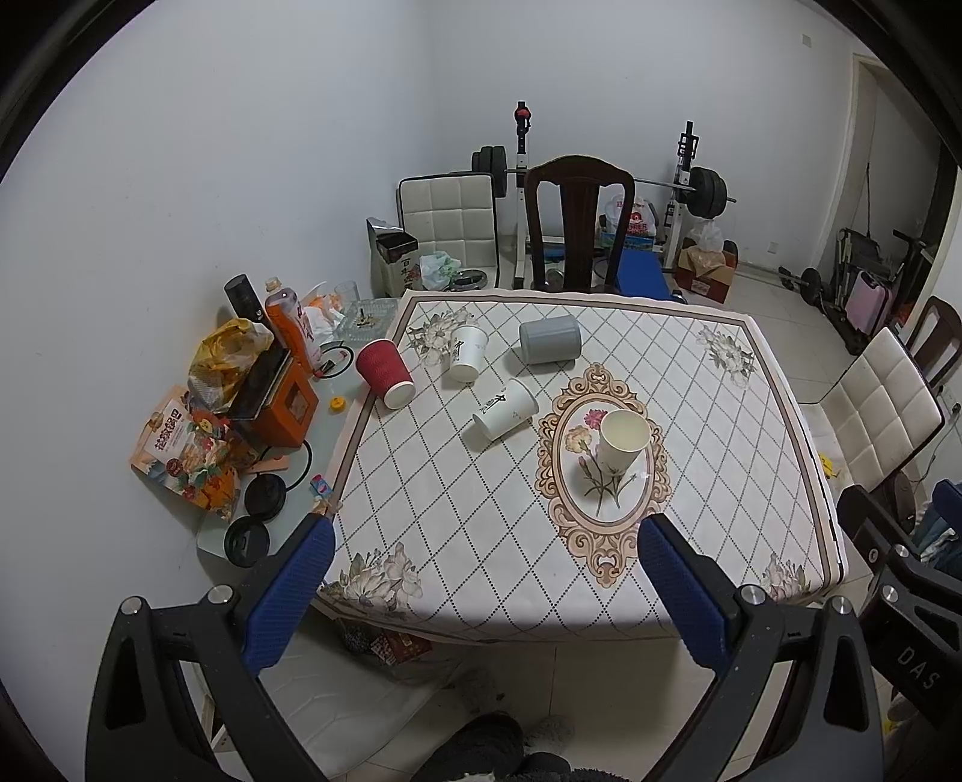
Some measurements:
Wiping the photo from its right edge toward its left edge, which gets reached sooner, the cream paper cup at pixel [623, 443] or the red ribbed cup at pixel [385, 375]?
the cream paper cup

Which would be the incorrect pick if the instruction was 'take the one on the left in this view', the red ribbed cup at pixel [385, 375] or the cream paper cup at pixel [623, 443]?
the cream paper cup

